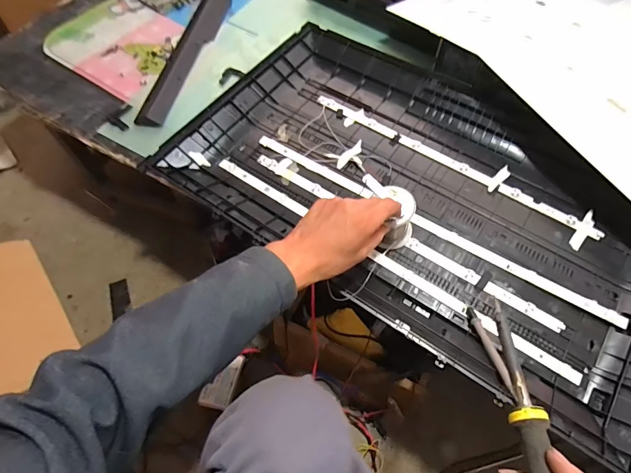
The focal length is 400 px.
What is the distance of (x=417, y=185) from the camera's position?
0.608 metres

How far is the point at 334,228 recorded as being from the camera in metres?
0.429

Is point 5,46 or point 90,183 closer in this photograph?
point 5,46

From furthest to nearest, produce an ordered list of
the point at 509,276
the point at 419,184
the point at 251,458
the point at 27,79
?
the point at 27,79
the point at 419,184
the point at 509,276
the point at 251,458

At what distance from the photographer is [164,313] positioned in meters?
0.374

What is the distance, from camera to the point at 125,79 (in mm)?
745

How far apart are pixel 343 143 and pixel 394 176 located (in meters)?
0.105

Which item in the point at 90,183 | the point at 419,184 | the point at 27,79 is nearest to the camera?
the point at 419,184

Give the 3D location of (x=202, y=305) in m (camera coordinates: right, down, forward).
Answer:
(-0.101, 0.062, 0.375)

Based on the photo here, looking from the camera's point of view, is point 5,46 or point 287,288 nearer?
point 287,288

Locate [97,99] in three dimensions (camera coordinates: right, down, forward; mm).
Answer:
(-385, -246, 743)

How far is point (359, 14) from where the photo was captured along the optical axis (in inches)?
32.58

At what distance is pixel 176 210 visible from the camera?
2.804ft

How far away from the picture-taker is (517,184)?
59.2cm

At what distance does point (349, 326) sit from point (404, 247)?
0.621ft

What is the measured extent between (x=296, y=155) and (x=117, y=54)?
1.391ft

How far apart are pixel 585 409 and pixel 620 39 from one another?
0.626m

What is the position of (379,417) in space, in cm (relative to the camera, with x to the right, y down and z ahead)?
(11.8, 32.9, 73.8)

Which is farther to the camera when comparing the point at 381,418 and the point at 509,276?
the point at 381,418

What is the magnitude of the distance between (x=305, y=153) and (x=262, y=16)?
391 mm

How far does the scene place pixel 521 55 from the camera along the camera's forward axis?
613mm

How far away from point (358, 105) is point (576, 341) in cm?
48.8

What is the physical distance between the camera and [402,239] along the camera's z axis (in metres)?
0.565
